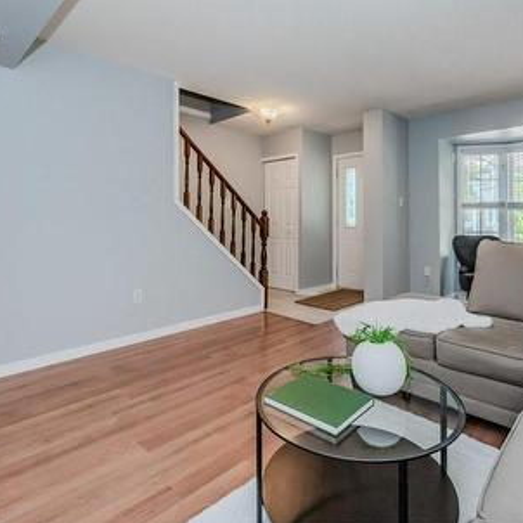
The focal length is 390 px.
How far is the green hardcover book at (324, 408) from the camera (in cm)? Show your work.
Edge pixels: (276, 386), (356, 423)
Physical size ~ 29.5 cm
Size in the image = sqrt((356 - 276)**2 + (423 - 386)**2) = 88 px
Depth = focal length * physical size / size in the image = 390 * 29.5 / 88 = 130.7 cm
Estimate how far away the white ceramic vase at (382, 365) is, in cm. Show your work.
Edge pixels: (351, 369), (408, 369)
Physical size ~ 19.8 cm
Size in the image = 408 - 351 = 57 px
Depth = focal length * physical size / size in the image = 390 * 19.8 / 57 = 135.5 cm
